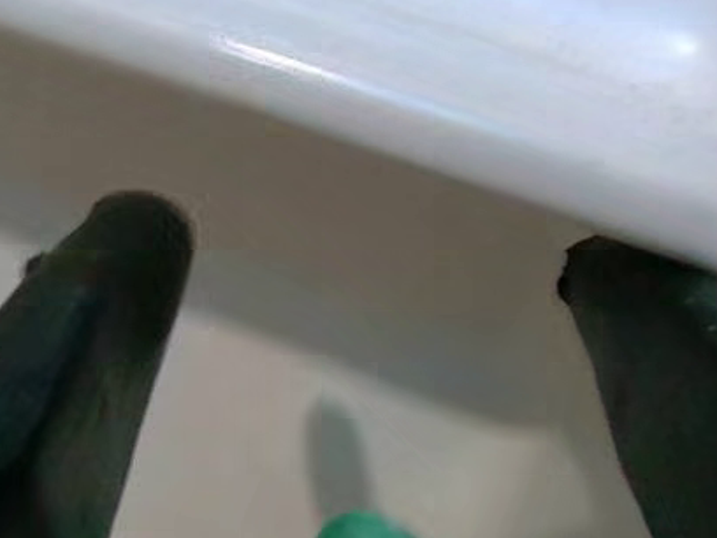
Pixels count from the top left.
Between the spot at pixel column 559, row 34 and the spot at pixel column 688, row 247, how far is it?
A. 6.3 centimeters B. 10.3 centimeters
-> A
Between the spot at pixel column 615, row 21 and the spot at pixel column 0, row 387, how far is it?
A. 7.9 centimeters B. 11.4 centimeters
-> B
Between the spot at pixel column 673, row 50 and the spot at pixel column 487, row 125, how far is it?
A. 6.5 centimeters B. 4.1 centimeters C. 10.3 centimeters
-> A
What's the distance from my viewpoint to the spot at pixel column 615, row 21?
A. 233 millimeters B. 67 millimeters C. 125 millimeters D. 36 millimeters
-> C
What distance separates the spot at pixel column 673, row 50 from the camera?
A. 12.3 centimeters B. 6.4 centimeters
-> A
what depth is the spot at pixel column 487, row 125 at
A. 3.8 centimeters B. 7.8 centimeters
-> B
